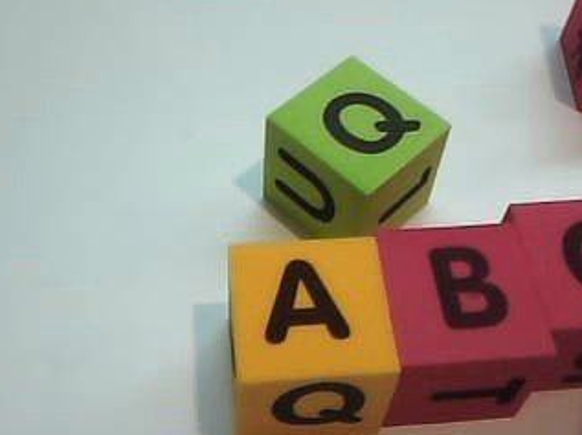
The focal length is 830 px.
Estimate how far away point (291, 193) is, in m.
0.331
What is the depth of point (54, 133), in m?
0.362
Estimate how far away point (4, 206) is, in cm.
33.7
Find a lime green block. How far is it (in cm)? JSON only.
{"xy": [351, 147], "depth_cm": 30.6}
